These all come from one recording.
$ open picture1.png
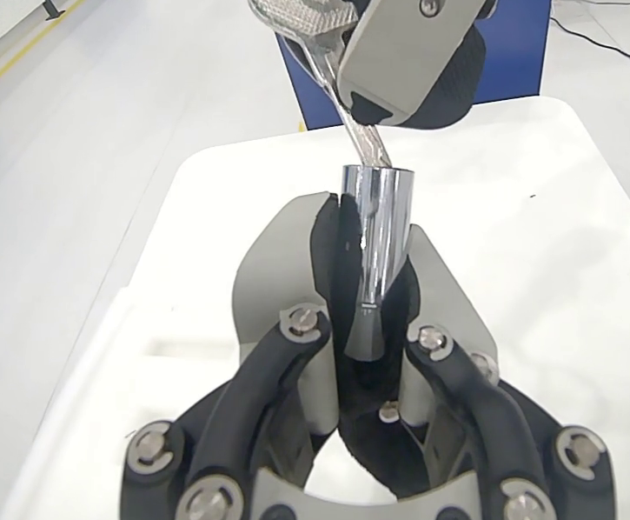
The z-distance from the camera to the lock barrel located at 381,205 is 0.097 m.
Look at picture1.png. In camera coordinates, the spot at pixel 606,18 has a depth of 1.689 m.
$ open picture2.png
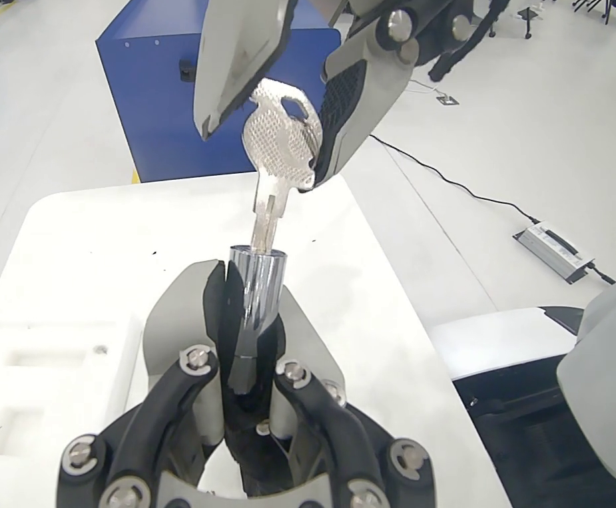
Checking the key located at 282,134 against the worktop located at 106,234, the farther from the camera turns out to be the worktop.
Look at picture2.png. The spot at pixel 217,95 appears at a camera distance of 0.078 m.
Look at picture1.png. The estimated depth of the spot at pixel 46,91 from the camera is 2.623 m.
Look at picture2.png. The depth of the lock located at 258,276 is 0.096 m.
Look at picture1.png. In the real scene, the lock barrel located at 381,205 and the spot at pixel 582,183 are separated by 0.468 m, point to point.
